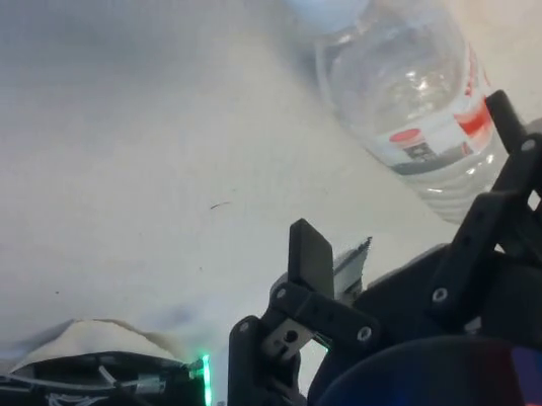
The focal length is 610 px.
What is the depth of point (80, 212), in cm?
42.7
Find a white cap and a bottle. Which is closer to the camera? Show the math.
White cap: at (329, 15), depth ≈ 21.8 cm
Bottle: at (403, 81), depth ≈ 24.7 cm
Depths: 21.8 < 24.7
Answer: white cap
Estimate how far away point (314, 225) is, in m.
0.504
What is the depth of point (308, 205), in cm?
46.6
